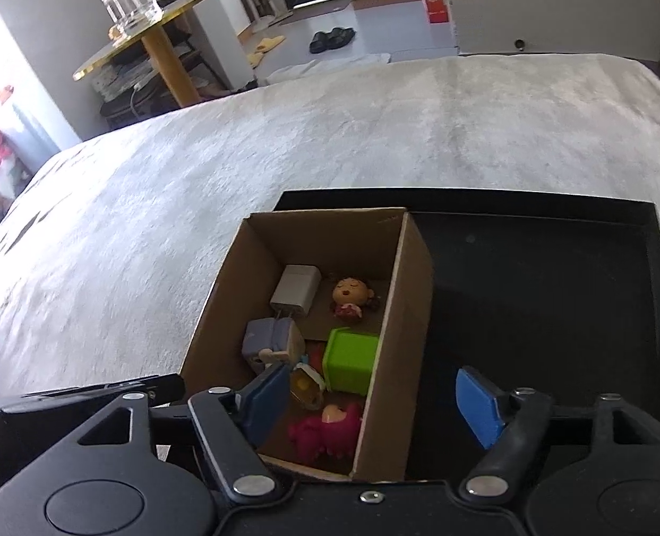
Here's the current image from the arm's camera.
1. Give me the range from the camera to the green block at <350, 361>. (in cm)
27.5cm.
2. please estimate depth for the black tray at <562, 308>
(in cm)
29.0cm.
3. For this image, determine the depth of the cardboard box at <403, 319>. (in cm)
25.9cm.
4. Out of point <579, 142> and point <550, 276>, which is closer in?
Point <550, 276>.
